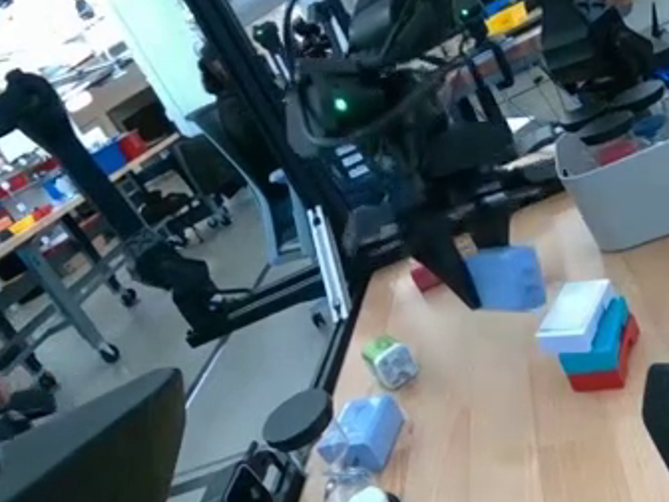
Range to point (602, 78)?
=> 0.599 meters.
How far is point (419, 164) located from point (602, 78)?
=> 0.240 meters.
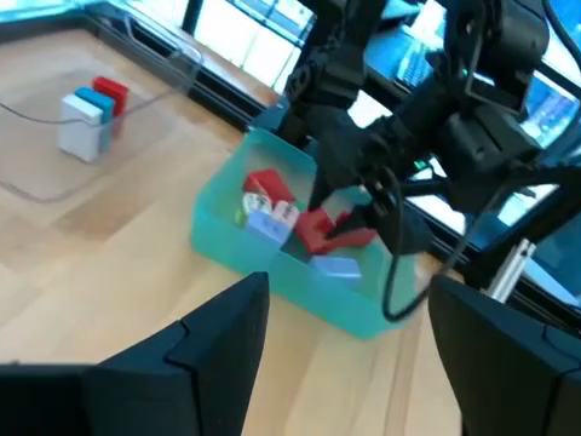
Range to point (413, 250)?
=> 0.365 meters.
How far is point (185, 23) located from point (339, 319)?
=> 2.196 meters.
